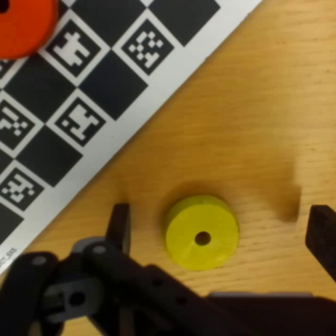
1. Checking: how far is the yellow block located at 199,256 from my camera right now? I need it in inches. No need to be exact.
Depth: 6in.
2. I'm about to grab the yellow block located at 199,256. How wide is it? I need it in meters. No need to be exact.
0.03m, roughly.
